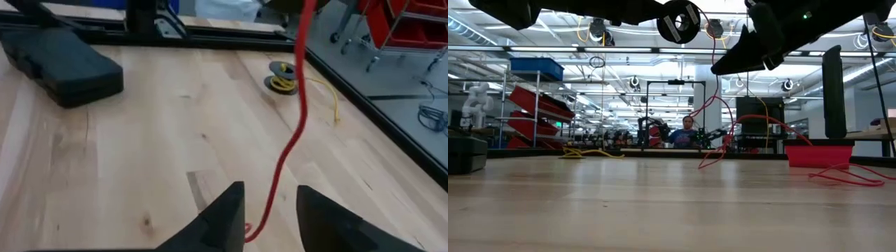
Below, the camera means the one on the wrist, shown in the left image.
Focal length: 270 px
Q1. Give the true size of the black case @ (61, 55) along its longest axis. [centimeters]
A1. 16.5 cm.

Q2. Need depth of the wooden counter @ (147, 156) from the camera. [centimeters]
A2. 31.3 cm.

